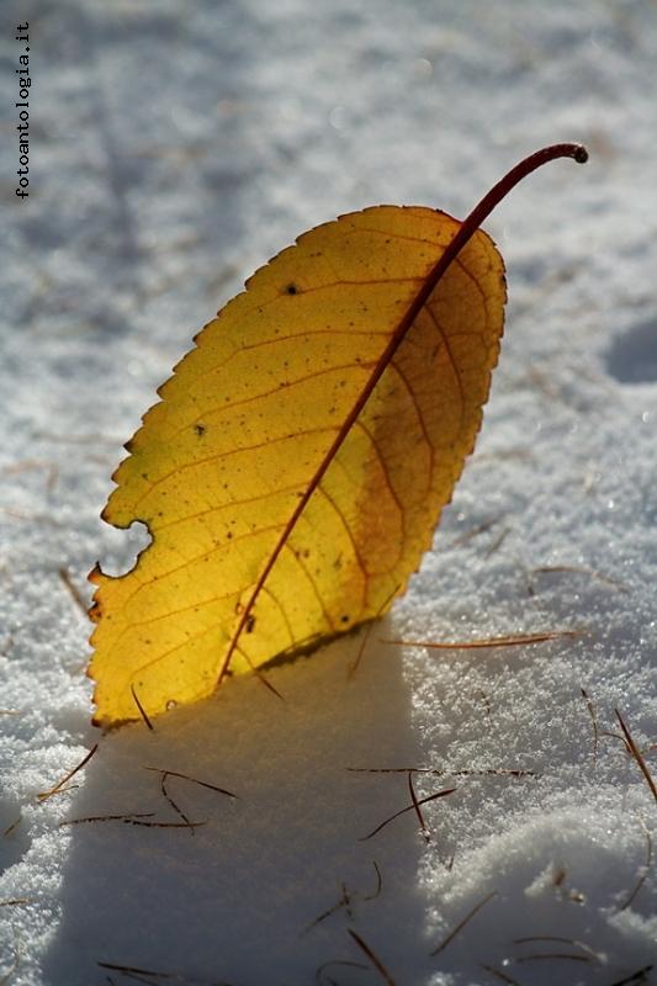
The z-distance from the camera to the autumn leaf at (301, 450) is 0.20 metres.
In this image, the depth of the brown pine needle on snow at (487, 640) is roughly 0.22 metres.
The straight-line distance between point (436, 629) and the autumn leaf at (301, 450) is 0.04 metres.
The depth of point (436, 629) is 0.22 metres.
